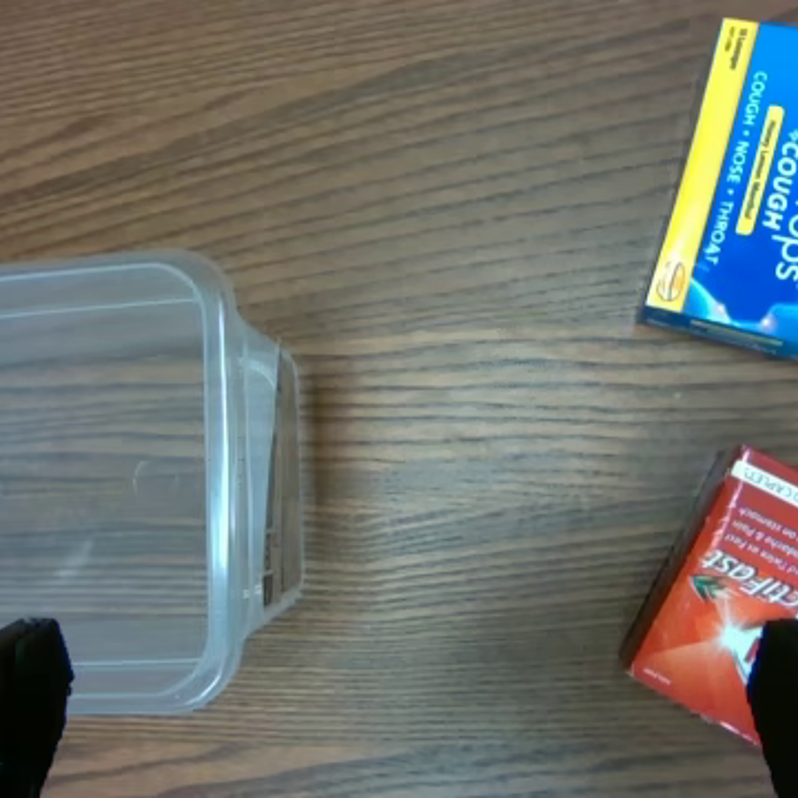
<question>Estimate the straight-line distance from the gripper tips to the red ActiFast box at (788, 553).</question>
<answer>7.5 in</answer>
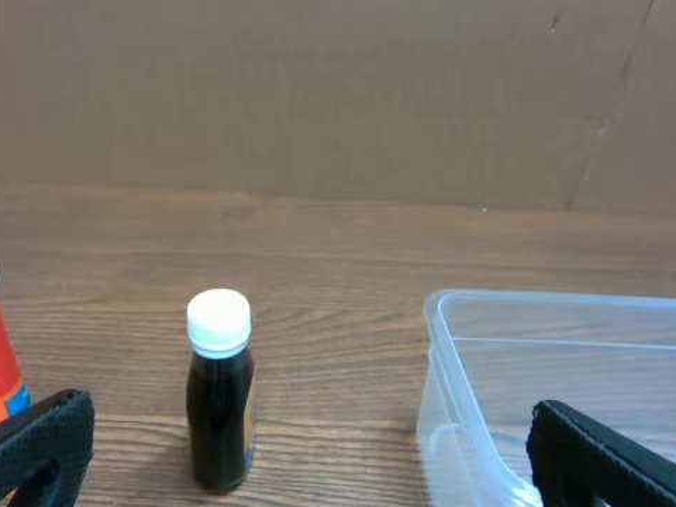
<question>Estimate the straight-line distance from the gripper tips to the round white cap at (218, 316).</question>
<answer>4.8 in</answer>
